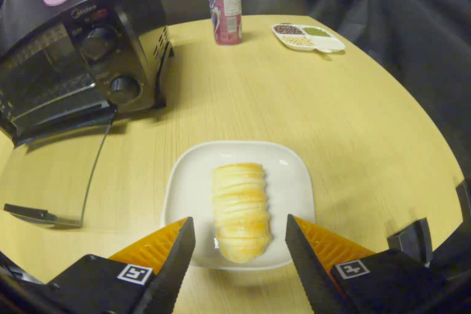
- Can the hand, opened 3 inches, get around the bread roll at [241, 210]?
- Yes
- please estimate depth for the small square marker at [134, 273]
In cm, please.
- Around 5.9 centimeters
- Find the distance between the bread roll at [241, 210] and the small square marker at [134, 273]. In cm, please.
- Around 11.4 centimeters
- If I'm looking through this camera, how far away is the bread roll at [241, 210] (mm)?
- Around 164 millimeters
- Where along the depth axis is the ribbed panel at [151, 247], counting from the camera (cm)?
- Around 9.3 centimeters
